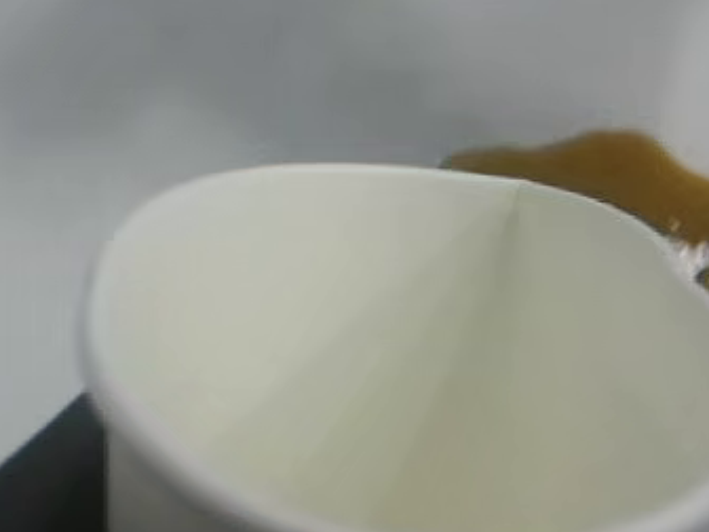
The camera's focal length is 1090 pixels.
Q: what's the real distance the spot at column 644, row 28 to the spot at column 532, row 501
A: The distance separating the spot at column 644, row 28 and the spot at column 532, row 501 is roughly 7.4 inches.
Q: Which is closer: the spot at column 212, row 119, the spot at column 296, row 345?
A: Depth-wise, of the spot at column 212, row 119 and the spot at column 296, row 345, the nearer is the spot at column 296, row 345.
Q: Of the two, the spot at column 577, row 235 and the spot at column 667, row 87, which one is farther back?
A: Seen from the camera, of the spot at column 577, row 235 and the spot at column 667, row 87 the further one is the spot at column 667, row 87.
